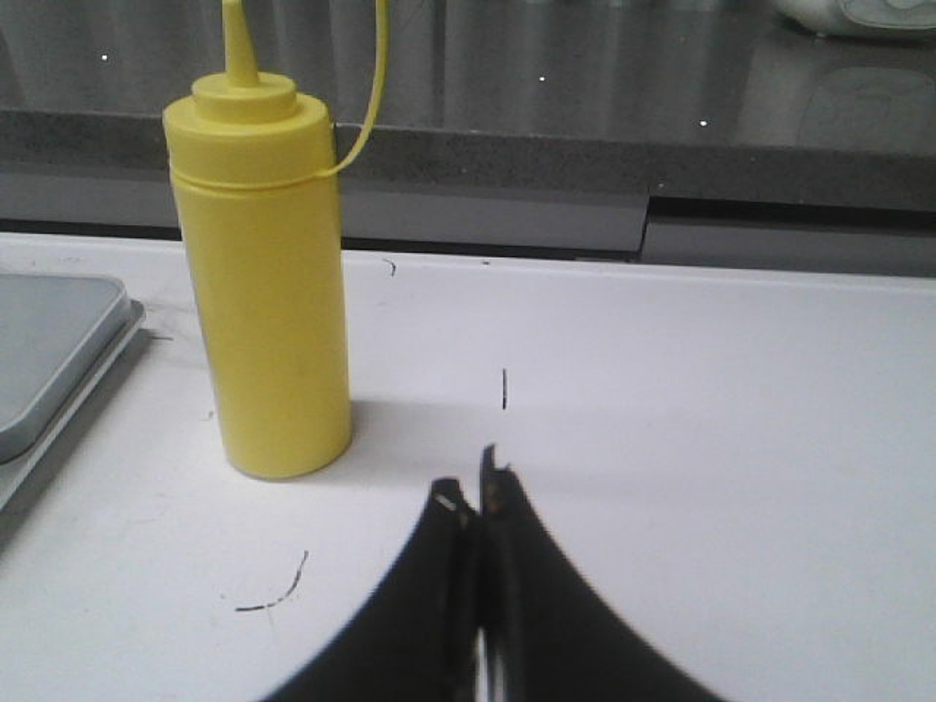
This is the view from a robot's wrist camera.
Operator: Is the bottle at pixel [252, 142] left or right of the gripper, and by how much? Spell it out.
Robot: Left: eight centimetres.
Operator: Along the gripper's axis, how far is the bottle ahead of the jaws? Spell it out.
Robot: Sixteen centimetres.
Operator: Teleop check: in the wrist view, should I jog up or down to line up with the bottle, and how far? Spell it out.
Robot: Up: four centimetres.
